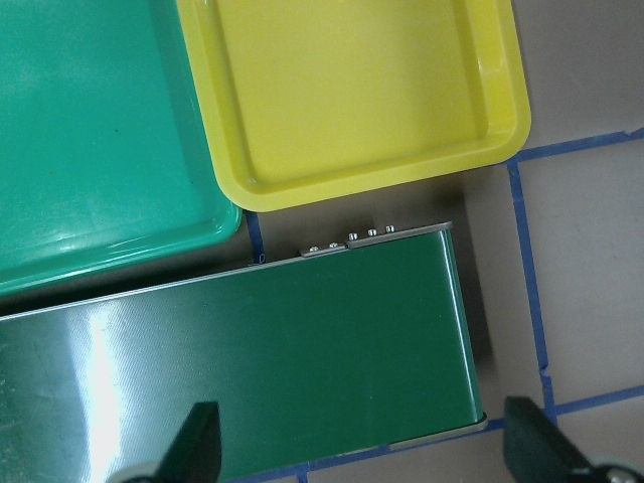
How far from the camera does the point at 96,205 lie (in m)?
0.361

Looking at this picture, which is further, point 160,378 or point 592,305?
point 592,305

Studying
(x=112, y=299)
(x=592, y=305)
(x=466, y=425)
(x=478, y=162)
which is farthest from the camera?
(x=592, y=305)

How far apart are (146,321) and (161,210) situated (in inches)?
3.78

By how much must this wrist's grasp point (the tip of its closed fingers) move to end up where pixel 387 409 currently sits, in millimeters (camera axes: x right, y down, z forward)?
(32, 58, 164)

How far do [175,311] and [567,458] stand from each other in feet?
0.824

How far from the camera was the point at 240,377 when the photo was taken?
31.5cm

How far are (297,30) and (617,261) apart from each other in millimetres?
327

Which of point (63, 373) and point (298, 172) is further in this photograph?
point (298, 172)

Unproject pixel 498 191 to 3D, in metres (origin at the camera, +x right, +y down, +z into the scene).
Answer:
(0.143, -0.041, 0.384)

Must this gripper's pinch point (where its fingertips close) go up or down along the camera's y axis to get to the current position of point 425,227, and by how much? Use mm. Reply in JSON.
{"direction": "up", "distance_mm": 67}

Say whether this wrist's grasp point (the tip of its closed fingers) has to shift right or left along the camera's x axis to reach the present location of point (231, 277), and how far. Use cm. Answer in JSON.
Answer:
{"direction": "left", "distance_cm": 7.2}

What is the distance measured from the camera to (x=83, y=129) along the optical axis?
0.355 metres

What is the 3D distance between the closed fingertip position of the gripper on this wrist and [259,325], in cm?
16.2

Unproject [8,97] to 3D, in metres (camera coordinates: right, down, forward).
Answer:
(-0.236, -0.108, 0.348)

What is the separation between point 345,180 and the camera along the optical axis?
0.346 meters

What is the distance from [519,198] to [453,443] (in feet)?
0.711

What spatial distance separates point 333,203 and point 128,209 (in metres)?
0.160

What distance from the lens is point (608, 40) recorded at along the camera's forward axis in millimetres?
377

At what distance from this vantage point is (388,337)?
320mm

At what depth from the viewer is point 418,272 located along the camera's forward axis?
1.038 feet

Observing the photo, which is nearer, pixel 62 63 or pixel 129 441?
pixel 129 441

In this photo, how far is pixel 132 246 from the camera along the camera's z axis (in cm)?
35.8

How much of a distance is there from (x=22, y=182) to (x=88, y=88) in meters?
0.088

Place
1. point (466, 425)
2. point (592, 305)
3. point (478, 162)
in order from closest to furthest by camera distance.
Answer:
1. point (466, 425)
2. point (478, 162)
3. point (592, 305)

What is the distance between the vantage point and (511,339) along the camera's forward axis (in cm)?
39.9

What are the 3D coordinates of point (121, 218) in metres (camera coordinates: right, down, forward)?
(-0.157, -0.018, 0.363)
